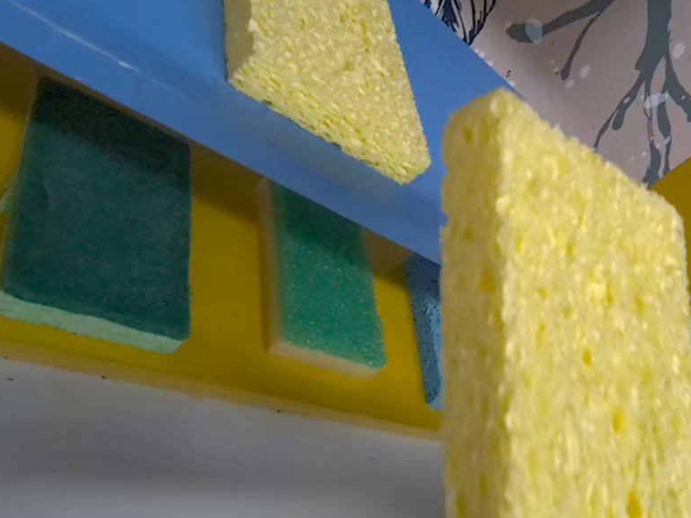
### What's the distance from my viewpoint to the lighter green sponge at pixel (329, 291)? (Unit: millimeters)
361

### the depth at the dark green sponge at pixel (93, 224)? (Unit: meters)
0.290

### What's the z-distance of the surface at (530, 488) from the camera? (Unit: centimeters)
9.4

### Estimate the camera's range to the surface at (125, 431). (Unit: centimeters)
28.2

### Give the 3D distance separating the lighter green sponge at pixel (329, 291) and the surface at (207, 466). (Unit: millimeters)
113

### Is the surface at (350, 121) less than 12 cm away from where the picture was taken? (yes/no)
No

